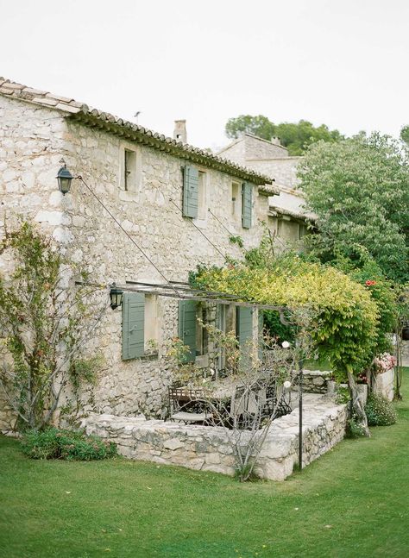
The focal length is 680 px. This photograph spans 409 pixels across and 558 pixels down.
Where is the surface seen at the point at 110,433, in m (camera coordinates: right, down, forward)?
(-1.44, 2.38, 10.48)

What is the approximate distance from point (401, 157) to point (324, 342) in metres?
14.0

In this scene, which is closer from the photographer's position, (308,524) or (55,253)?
(308,524)

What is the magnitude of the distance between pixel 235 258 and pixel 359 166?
9.07 m

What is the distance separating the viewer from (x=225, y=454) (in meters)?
9.84

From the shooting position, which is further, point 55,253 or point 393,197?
point 393,197

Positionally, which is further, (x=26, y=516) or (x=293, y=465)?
(x=293, y=465)

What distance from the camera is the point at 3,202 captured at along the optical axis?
11.0 metres

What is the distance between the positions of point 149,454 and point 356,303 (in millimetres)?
4980

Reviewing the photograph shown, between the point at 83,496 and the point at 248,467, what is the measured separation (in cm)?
251

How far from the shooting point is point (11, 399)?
10547 millimetres

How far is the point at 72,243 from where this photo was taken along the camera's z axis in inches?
424

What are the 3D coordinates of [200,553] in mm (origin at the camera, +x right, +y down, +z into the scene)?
(-39, 2778, 6895)

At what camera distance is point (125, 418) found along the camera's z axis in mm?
10891

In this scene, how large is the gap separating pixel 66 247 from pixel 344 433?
21.3 feet

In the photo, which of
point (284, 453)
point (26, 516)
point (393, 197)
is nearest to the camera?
point (26, 516)

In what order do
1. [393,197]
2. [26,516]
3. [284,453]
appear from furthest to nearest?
1. [393,197]
2. [284,453]
3. [26,516]

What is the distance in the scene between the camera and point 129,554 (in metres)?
6.70

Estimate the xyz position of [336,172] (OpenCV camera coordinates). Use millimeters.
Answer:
(4601, -3741, 23812)

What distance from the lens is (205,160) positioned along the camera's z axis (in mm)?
14828

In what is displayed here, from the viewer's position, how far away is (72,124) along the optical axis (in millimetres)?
10805

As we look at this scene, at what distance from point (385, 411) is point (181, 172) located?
21.8 ft

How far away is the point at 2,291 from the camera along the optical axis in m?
10.5
